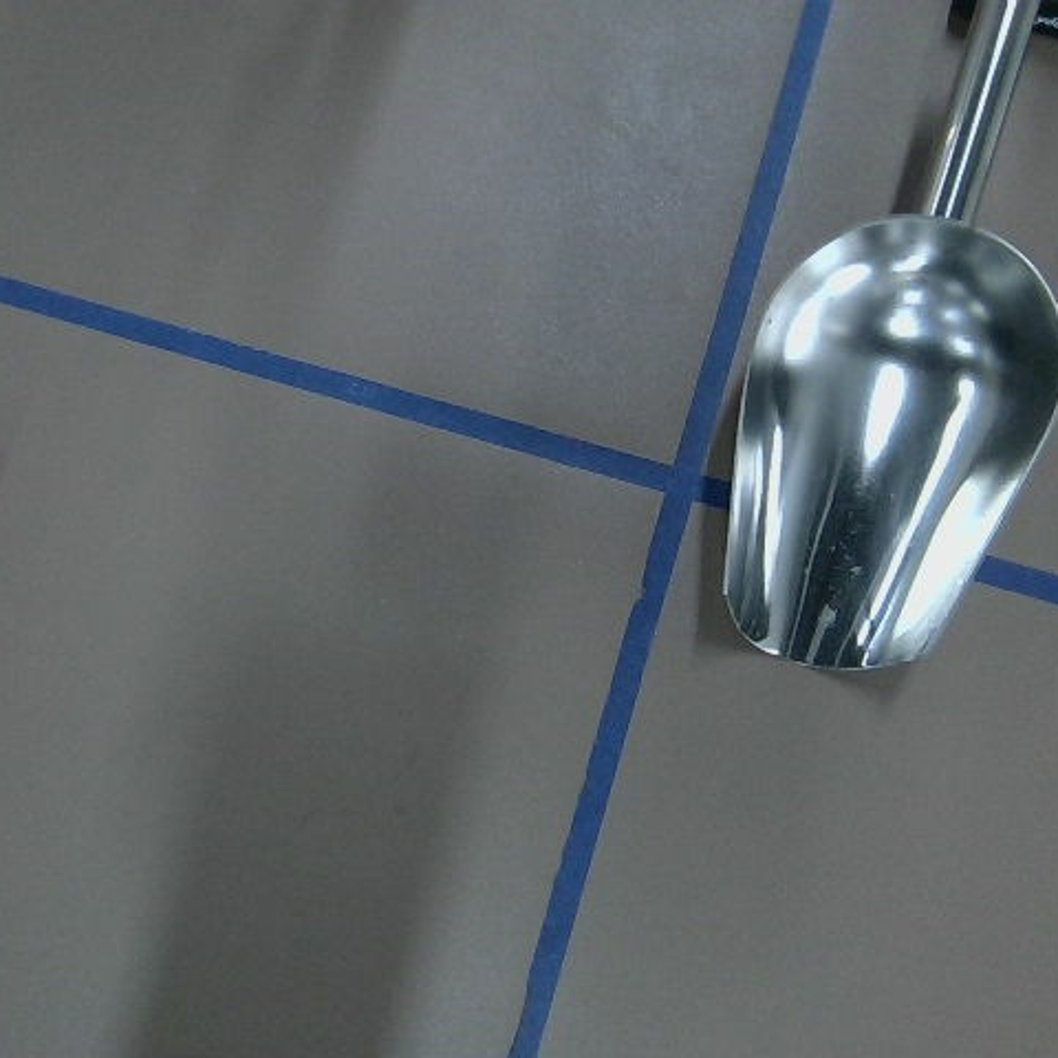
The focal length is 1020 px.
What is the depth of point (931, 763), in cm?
34.3
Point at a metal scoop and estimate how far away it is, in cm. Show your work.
Pixel: (902, 391)
Opposite edges: (799, 660), (1011, 95)
Size in the image = sqrt((1011 - 799)^2 + (660 - 95)^2) = 603 px
Real size ≈ 19.6 cm
Depth = focal length * real size / size in the image = 1020 * 19.6 / 603 = 33.2 cm
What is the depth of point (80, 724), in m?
0.36
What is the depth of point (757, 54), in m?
0.38
